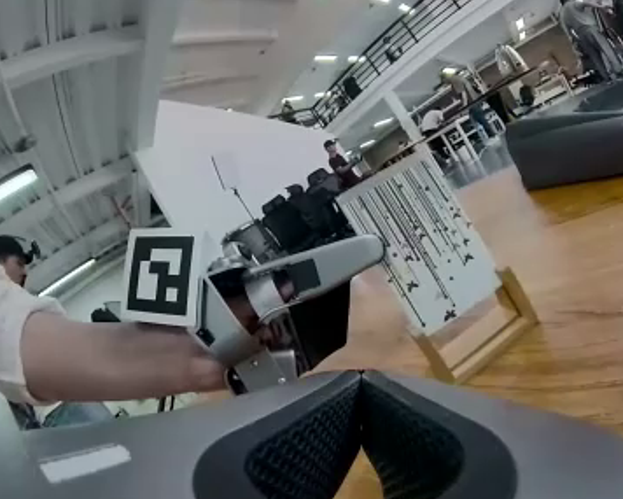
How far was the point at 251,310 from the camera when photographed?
185 millimetres

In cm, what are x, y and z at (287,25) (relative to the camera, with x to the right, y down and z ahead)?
(-63.4, -429.5, 422.0)

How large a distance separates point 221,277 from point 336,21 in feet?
20.282

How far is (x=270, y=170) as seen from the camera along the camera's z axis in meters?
3.942

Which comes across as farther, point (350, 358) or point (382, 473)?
point (350, 358)

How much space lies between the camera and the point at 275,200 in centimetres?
343.1

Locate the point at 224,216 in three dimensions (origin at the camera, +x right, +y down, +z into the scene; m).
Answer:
(-1.060, -0.396, 3.218)

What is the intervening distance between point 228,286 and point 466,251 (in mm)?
183

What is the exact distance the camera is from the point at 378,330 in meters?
0.356

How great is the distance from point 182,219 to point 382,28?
17.918ft

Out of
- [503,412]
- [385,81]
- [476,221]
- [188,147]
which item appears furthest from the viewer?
[385,81]

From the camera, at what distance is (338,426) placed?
0.288 feet

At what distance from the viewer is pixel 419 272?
20.0 cm

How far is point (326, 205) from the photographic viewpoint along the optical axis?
3455mm

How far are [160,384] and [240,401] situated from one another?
13.5 centimetres

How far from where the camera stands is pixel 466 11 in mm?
3190

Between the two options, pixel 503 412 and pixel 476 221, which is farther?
pixel 476 221

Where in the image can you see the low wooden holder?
(485, 335)
